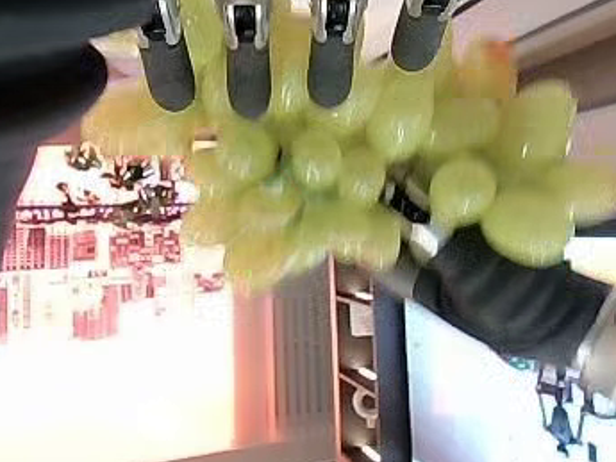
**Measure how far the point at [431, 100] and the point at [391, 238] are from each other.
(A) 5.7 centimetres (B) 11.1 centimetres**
A

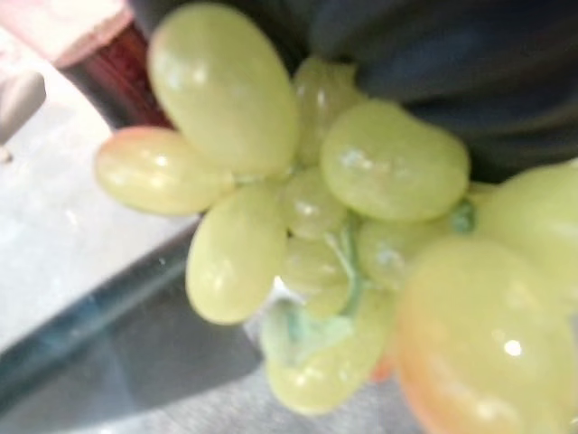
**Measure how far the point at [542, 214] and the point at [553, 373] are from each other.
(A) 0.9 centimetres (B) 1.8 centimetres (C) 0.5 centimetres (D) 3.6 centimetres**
D

